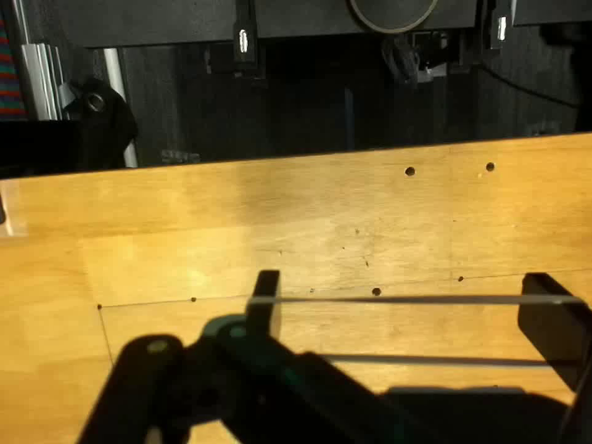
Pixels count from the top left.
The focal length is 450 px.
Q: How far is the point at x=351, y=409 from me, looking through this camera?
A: 3.2 in
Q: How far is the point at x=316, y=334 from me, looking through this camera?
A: 19.5 in
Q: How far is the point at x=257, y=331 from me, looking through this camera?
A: 4.6 in
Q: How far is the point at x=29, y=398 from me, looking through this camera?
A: 21.2 in
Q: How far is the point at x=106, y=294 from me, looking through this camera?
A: 19.8 in
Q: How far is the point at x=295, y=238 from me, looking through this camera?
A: 18.7 in
